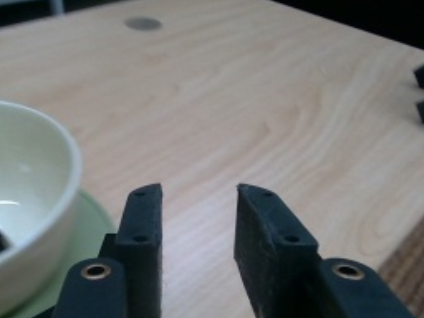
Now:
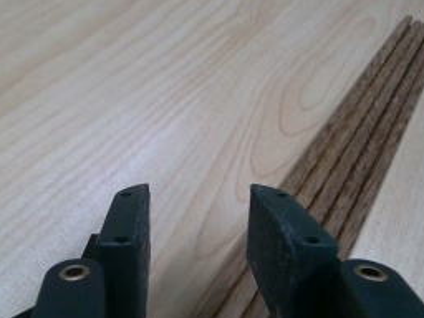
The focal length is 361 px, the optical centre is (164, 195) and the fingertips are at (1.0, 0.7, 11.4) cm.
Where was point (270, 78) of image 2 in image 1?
[351, 212]
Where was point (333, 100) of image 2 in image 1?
[401, 233]
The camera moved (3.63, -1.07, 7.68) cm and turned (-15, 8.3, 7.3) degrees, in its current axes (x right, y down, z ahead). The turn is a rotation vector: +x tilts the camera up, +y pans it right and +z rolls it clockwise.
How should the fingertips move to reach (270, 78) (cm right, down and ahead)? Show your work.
Same point in image 1: (351, 212)
Lens distortion: small
With the camera's turn undone = (351, 212) rotated by (15, -8.3, -7.3) degrees = (288, 98)
Shift in y = 98 − 78 = 20 px
Pixels from centre = 98 − 195 = -97 px
Depth = (focal length × move down − pixels from centre × move ahead) ÷ shift = (361 × (-1.07) − (-97) × 7.68) ÷ 20 = (-386.27 − (-744.96)) ÷ 20 = 358.69 ÷ 20 = 17.9 cm
Right of the camera = (x − centre x) × depth ÷ focal length = (270 − 164) × 17.9 ÷ 361 = 5.3 cm
Down from the camera = (y − centre y) × depth ÷ focal length = (78 − 195) × 17.9 ÷ 361 = -5.8 cm
Offset = (right, down, depth) − fingertips = (5.3, -5.8, 17.9) − (1.0, 0.7, 11.4) = (4.3, -6.5, 6.5) cm
Between the fingers? no
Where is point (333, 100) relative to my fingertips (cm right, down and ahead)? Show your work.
Same point in image 1: (401, 233)
Lens distortion: small, but the shift is too small to rely on once the turn is undone
Depth by eye ≈ 18.3 cm
Right of the camera ≈ 8.7 cm
Down from the camera ≈ -4.9 cm
Offset = (right, down, depth) − fingertips = (8.7, -4.9, 18.3) − (1.0, 0.7, 11.4) = (7.7, -5.6, 6.9) cm
Between the fingers? no
